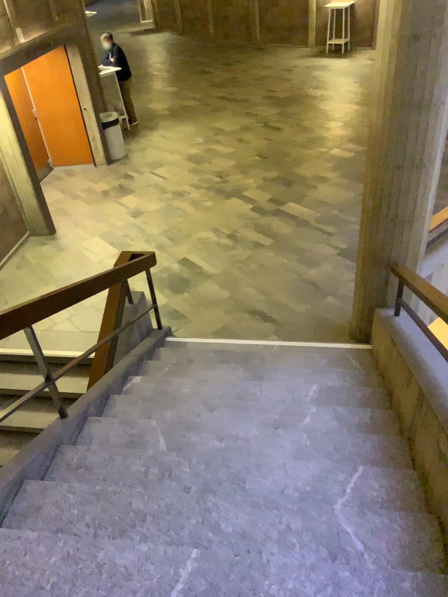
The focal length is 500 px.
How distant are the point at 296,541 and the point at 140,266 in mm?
2362

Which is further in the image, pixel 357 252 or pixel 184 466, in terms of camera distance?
pixel 357 252

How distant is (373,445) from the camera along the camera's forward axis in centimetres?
277

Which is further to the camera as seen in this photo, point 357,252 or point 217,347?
point 217,347

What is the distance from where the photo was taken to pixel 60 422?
2.90m

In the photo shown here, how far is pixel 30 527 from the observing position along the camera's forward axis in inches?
85.0

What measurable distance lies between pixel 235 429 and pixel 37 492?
116 centimetres

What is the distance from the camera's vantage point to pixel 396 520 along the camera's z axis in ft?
7.10

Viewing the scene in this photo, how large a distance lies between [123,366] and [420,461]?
2.28m

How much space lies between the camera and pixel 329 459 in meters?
2.63

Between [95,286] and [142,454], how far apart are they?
1.10 meters

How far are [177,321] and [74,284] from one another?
1.91 metres

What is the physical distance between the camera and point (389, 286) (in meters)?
4.09

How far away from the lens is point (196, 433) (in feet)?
9.68

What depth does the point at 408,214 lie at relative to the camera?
3688mm

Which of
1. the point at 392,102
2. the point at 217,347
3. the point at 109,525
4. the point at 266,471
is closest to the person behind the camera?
the point at 109,525

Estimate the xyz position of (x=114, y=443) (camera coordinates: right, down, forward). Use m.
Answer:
(-0.62, 0.87, 2.84)

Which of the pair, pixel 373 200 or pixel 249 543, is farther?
pixel 373 200

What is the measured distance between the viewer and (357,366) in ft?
13.2

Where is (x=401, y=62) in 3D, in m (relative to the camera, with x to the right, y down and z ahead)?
(1.17, -1.51, 3.26)

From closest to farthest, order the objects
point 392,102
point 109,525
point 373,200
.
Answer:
point 109,525 → point 392,102 → point 373,200

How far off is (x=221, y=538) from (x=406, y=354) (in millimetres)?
1685

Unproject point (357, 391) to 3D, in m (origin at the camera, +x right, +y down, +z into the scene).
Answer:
(0.96, 0.71, 3.53)
